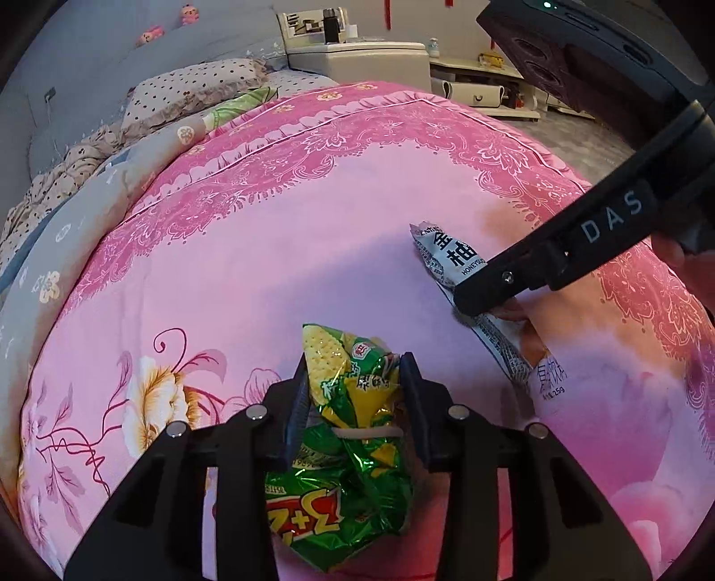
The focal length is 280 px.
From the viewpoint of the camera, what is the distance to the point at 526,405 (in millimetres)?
112

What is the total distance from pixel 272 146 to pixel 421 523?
394 mm

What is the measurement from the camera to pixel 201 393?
0.414 feet

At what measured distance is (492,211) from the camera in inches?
7.47

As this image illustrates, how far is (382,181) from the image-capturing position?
0.743ft

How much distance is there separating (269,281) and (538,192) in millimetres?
236

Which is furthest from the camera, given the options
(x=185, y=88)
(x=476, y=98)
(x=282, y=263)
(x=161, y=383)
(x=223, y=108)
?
(x=476, y=98)

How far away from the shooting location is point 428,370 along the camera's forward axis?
0.131 metres

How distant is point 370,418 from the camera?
0.292 ft

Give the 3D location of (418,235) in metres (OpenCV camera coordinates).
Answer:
(0.035, -0.032, 0.156)

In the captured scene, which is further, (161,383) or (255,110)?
(255,110)

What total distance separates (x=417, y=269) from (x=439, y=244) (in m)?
0.023

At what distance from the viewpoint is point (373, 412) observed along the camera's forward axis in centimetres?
9.0

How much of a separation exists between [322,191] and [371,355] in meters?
0.170

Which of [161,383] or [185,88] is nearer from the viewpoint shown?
[161,383]

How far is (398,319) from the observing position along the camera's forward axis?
15.0 centimetres

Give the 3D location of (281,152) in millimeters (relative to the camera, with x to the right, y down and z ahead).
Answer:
(-94, -168, 296)

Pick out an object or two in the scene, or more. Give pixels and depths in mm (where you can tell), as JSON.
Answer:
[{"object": "pink bedspread", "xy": [313, 233], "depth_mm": 198}, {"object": "spotted pillow", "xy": [192, 90], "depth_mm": 835}, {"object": "grey quilt", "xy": [67, 224]}]
